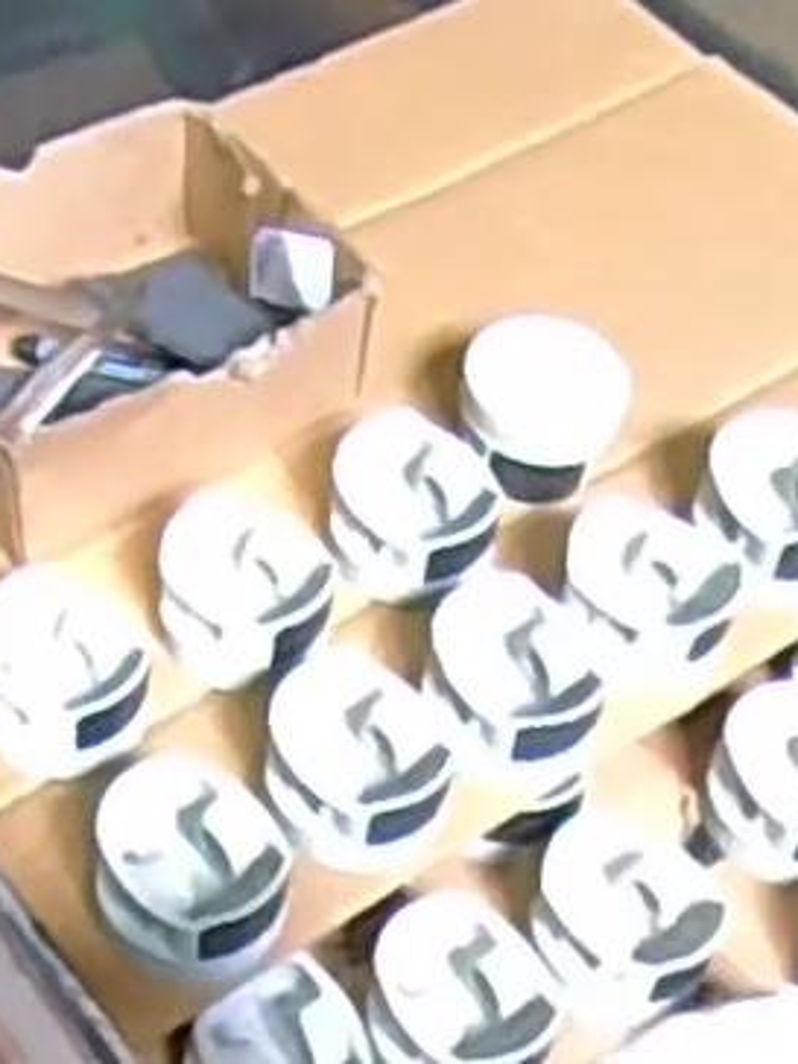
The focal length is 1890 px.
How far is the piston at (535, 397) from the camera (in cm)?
90.1
